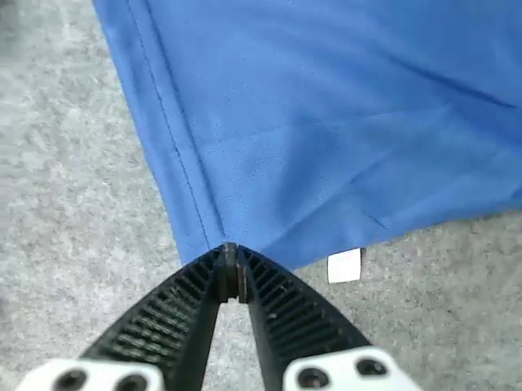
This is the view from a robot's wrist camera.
Q: In camera-relative terms, what left/right, up/down and forward/back movement carries the blue shirt at (325, 121) to the position of the white tag at (344, 265)?
(A) right: 0.011 metres, down: 0.062 metres and forward: 0.012 metres
(B) right: 0.011 metres, up: 0.062 metres and forward: 0.012 metres
A: A
Q: Fingers open to 0.03 metres. Is the white tag too wide for them?
(A) No
(B) Yes
A: A
